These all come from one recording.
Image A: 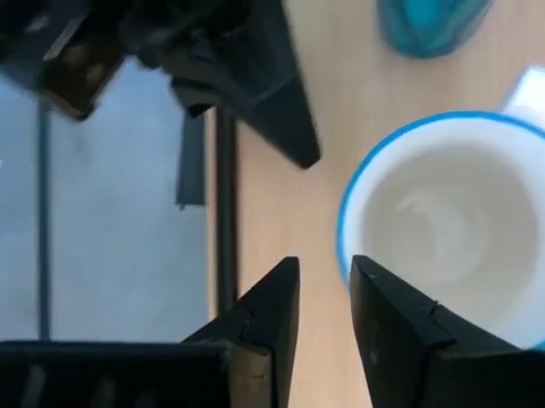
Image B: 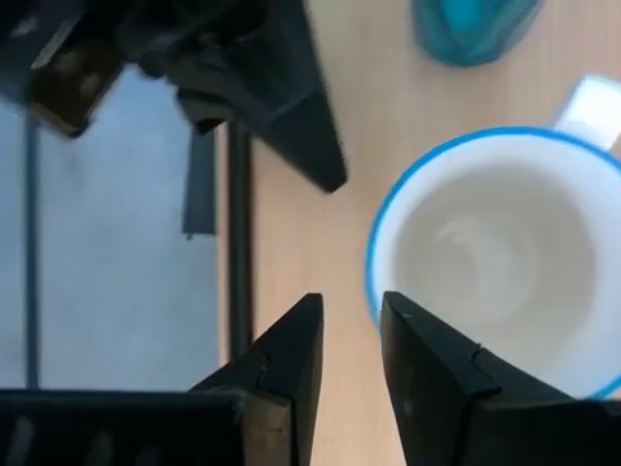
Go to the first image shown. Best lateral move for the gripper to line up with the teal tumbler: right.
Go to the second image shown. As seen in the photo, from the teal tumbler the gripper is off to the left.
